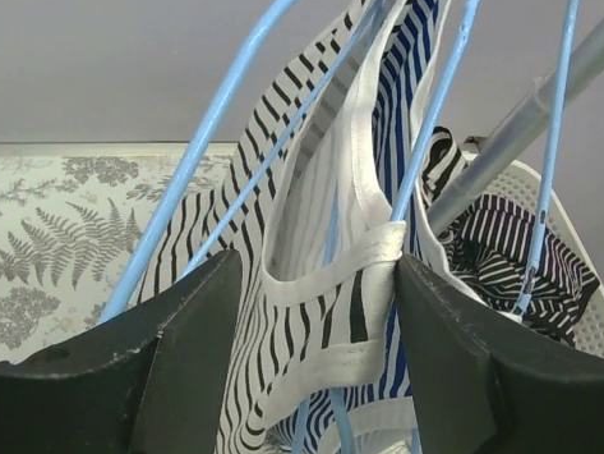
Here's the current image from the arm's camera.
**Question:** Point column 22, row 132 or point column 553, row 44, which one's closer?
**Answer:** point column 22, row 132

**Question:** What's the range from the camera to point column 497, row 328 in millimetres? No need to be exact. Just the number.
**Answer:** 88

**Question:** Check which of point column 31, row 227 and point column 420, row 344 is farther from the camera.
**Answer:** point column 31, row 227

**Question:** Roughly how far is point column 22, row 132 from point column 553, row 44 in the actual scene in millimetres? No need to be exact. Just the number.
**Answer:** 688

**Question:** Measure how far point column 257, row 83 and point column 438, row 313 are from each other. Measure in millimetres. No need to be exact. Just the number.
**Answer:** 548

